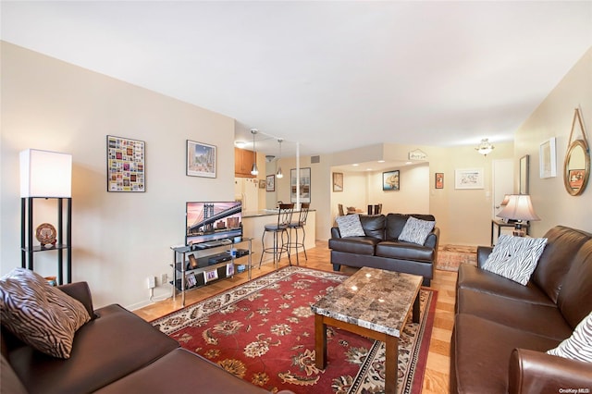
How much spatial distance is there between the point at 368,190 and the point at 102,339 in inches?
288

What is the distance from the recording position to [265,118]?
3.78m

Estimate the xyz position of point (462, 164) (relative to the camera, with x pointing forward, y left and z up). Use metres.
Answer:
(5.86, -4.03, 0.80)

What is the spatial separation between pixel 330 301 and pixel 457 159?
5.73 m

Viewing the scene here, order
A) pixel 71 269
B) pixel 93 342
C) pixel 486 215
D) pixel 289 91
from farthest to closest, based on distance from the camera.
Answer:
pixel 486 215 > pixel 289 91 > pixel 71 269 > pixel 93 342

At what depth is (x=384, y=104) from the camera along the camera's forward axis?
3.20m

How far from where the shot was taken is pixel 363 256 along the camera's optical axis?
371 centimetres

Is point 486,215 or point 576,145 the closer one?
point 576,145

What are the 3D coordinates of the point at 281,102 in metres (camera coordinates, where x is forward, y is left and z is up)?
(3.12, 0.19, 1.22)

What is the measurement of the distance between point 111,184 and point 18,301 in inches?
64.2

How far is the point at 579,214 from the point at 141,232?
4.41 meters

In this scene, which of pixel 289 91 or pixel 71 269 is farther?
pixel 289 91

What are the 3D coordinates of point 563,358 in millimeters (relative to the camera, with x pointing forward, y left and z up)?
(906, -1004, -605)

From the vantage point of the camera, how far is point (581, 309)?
1.40m

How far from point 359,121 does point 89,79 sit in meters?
3.44

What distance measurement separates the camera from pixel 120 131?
2.56 m

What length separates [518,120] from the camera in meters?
3.90

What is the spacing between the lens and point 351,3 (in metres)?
1.53

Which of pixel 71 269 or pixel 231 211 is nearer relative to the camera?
pixel 71 269

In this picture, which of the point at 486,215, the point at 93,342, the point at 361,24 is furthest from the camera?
the point at 486,215

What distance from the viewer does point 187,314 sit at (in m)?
2.46

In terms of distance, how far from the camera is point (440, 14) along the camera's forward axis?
5.32 feet

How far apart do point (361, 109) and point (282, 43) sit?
1.81 m
